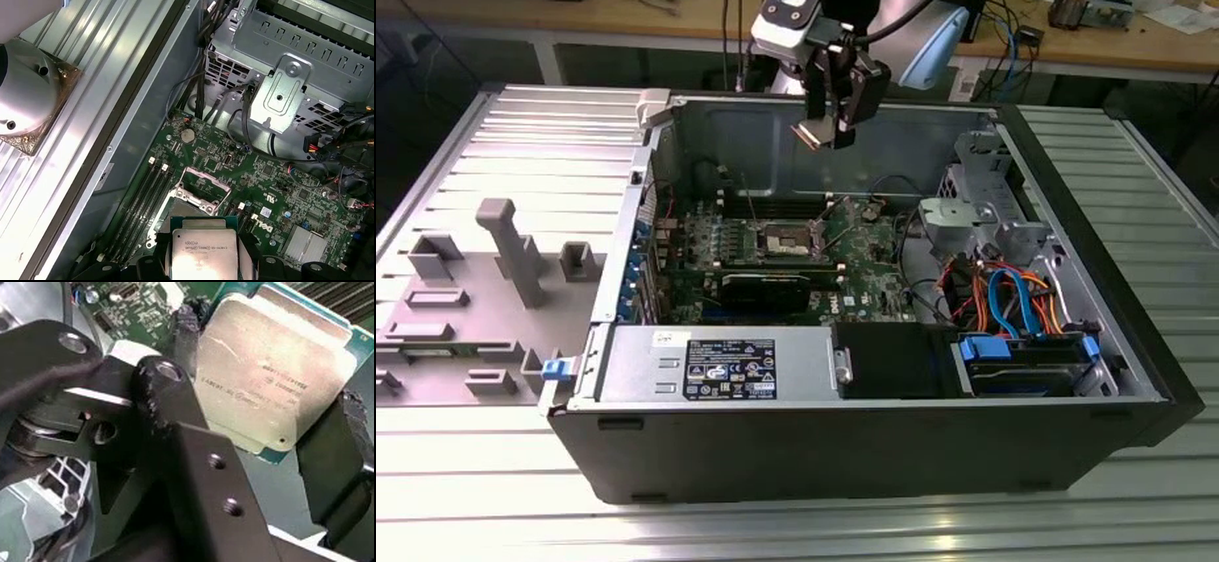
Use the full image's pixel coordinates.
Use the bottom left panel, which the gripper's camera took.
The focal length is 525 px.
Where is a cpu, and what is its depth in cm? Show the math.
Position in the image: (272, 377)
Opposite edges: (200, 330), (329, 404)
Span in the image = sqrt((329 - 200)^2 + (404 - 330)^2) = 149 px
Actual span: about 4.3 cm
Distance from the camera = focal length * actual span / span in the image = 525 * 4.3 / 149 = 15.2 cm
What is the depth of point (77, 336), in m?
0.108
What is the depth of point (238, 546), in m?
0.072
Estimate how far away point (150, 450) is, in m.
0.096
